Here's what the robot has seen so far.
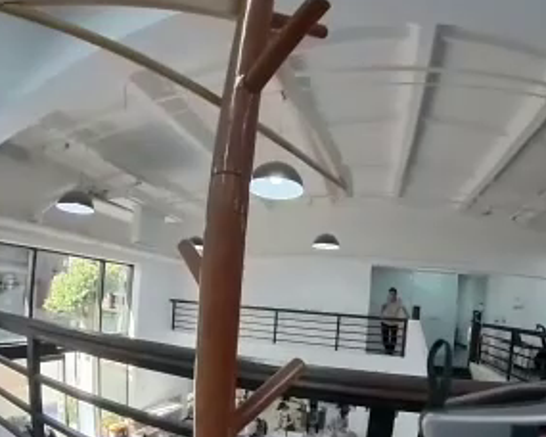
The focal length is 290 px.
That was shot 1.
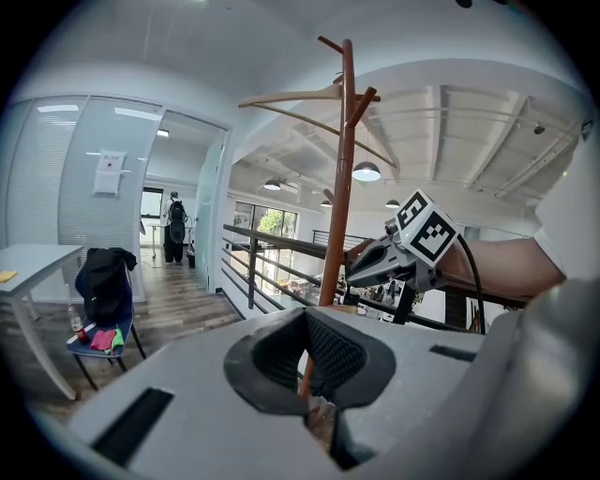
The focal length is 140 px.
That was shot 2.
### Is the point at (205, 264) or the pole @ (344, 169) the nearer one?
The pole @ (344, 169).

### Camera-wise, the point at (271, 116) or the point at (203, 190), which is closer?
The point at (271, 116).

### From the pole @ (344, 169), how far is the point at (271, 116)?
5.3 feet.

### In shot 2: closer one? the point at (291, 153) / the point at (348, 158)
The point at (348, 158).

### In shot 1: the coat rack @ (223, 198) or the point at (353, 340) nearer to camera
The coat rack @ (223, 198).

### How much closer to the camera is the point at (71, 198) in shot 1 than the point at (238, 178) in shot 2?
2.8 feet.

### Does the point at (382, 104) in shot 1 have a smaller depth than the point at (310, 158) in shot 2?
Yes.

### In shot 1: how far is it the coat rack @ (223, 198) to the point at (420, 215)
20.2 feet.

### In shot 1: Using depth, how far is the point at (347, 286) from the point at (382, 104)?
11.9 feet.

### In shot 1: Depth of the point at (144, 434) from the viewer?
15.2 feet.

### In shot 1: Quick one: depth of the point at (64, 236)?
14.3 feet.

